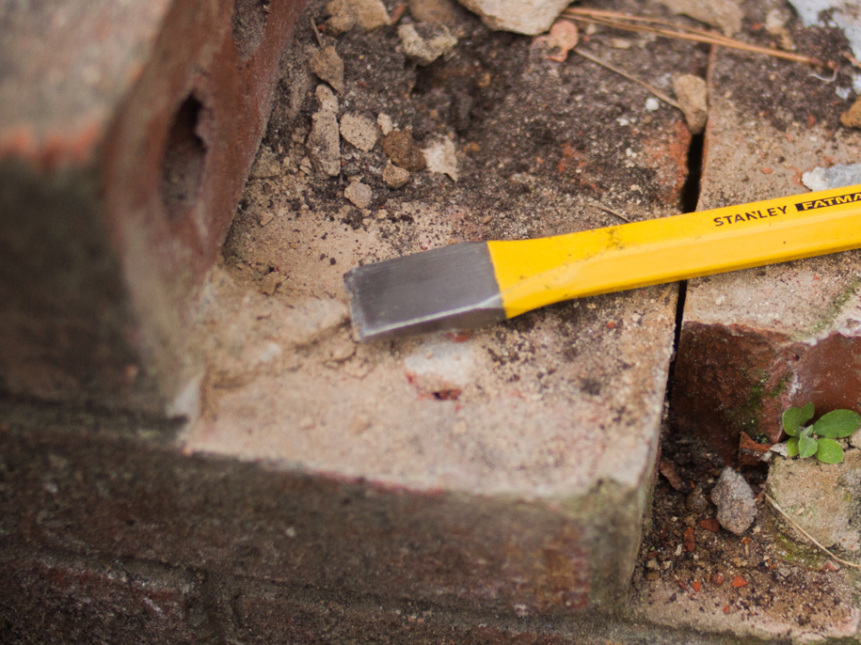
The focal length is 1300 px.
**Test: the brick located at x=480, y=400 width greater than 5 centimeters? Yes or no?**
Yes

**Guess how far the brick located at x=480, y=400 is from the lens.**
30.1 centimeters

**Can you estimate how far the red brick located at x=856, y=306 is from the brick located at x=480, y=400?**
9.7 centimeters

